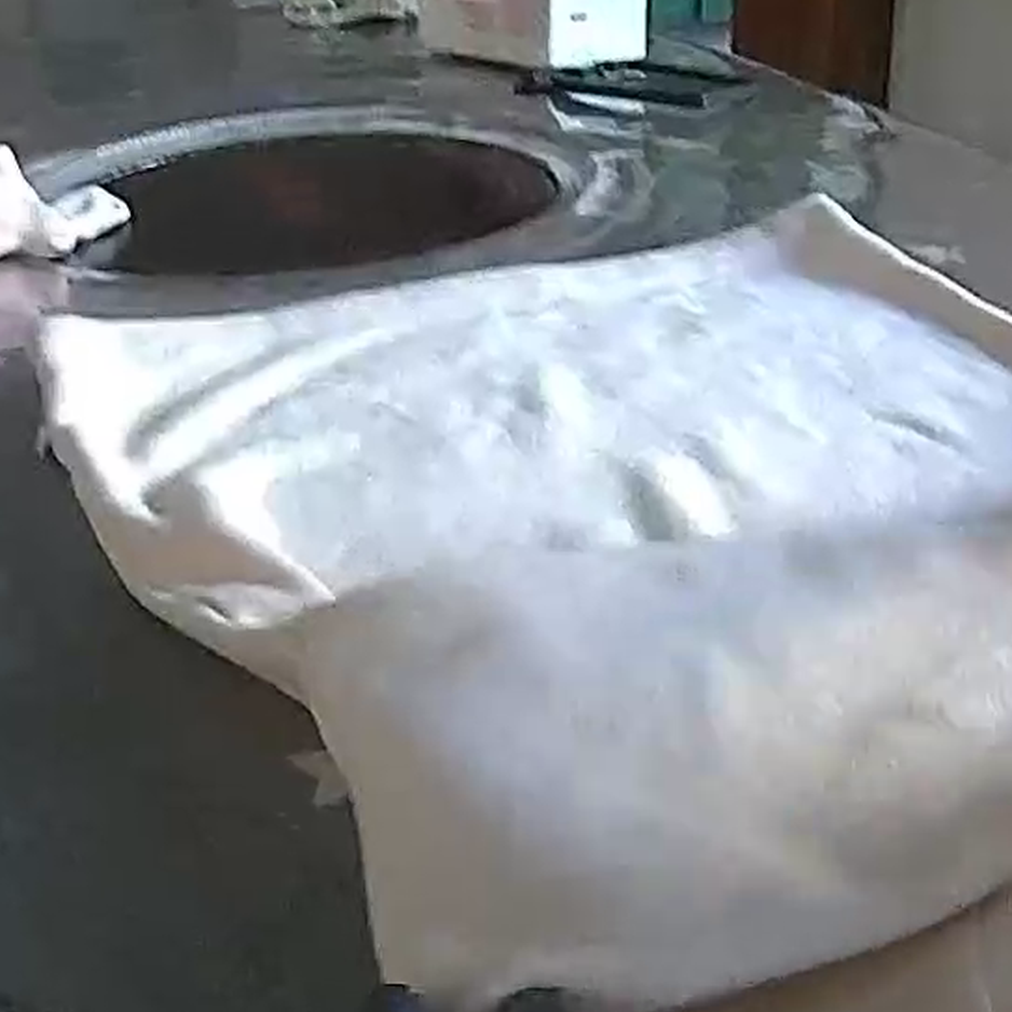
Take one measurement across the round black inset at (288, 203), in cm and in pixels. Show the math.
Real span ≈ 18.1 cm
Edge pixels: (133, 216), (555, 181)
Apparent span = √((555 − 133)² + (216 − 181)²) = 423 px
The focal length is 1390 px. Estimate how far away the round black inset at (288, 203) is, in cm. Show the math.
Distance from the camera = focal length × real span / apparent span = 1390 × 18.1 / 423 = 59.5 cm
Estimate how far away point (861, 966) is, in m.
0.19
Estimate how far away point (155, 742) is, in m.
0.26
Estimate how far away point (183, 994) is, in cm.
20.7
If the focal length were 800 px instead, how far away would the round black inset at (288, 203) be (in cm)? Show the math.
Distance from the camera = focal length × real span / apparent span = 800 × 18.1 / 423 = 34.2 cm
